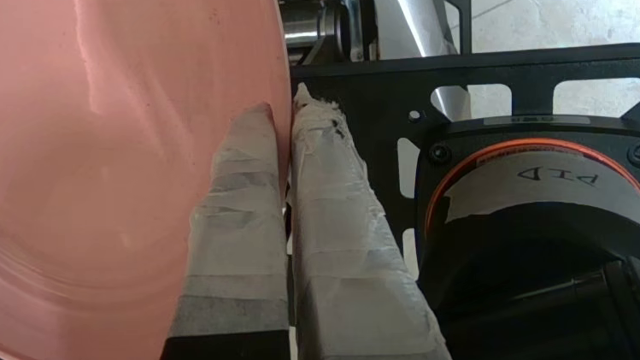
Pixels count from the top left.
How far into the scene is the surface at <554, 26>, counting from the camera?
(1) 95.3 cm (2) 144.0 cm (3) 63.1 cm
(1) 95.3 cm

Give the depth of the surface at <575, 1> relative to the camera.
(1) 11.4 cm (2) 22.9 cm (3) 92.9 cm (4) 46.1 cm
(3) 92.9 cm

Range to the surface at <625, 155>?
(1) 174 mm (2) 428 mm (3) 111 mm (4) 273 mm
(4) 273 mm

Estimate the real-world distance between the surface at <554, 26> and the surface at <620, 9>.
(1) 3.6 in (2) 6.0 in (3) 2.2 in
(1) 3.6 in

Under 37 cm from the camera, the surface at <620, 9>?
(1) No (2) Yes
(1) No

